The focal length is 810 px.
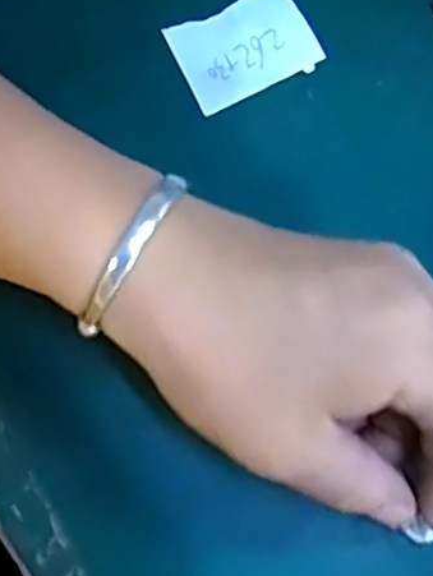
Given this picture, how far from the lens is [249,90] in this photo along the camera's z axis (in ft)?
0.993

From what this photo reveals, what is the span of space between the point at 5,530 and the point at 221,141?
0.150 meters

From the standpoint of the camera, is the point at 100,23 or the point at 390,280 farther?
the point at 100,23

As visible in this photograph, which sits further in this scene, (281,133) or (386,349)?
(281,133)

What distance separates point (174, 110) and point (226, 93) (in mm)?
21

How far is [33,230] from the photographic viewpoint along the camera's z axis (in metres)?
0.230

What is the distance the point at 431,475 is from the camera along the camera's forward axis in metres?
0.242

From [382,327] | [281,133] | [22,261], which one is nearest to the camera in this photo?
[382,327]

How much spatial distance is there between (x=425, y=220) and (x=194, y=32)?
0.114m

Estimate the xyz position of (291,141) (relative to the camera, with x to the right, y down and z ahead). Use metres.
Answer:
(0.028, -0.055, 0.298)

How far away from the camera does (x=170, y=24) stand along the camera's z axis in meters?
0.307

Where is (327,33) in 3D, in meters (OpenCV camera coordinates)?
(0.044, -0.100, 0.308)

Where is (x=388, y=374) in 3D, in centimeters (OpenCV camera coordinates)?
(4.4, 2.1, 21.0)

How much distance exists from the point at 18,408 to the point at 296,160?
0.428ft

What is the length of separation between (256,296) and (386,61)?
14.4cm

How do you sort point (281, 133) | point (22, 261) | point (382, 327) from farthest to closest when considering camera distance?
point (281, 133)
point (22, 261)
point (382, 327)

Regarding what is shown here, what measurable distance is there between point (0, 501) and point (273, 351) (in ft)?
0.381

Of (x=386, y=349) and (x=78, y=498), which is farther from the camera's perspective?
(x=78, y=498)

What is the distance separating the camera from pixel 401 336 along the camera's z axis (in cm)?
20.8

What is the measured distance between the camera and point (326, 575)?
269 millimetres

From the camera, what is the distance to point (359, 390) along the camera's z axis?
21.3 cm

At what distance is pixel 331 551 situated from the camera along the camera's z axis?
0.270m

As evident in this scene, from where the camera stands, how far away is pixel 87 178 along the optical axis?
0.231 metres
